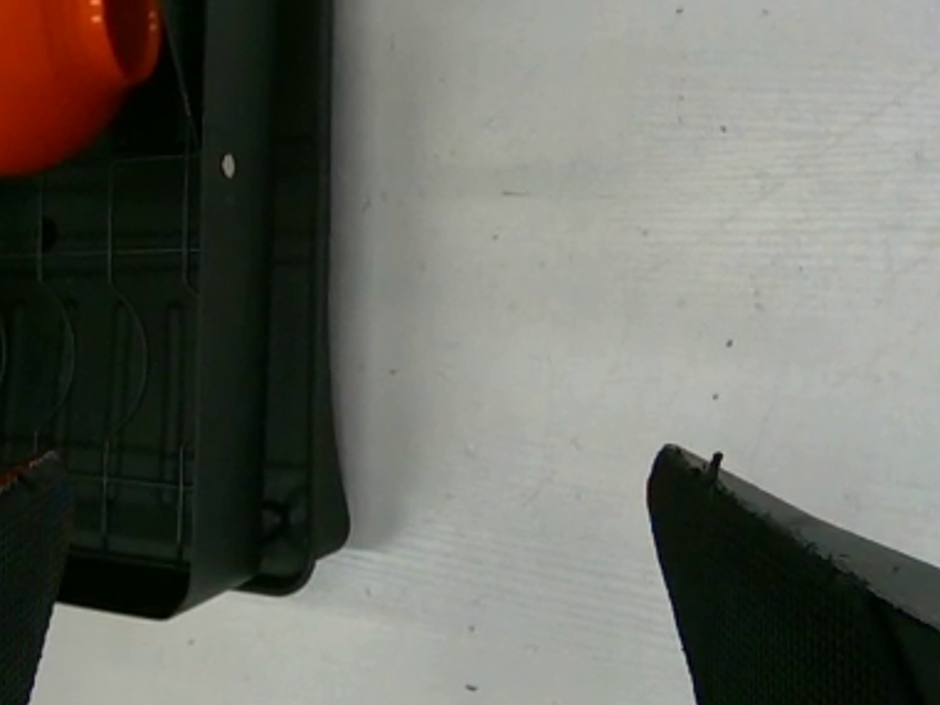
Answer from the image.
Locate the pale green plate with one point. Not in this picture.
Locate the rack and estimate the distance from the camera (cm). [277, 92], 35 cm
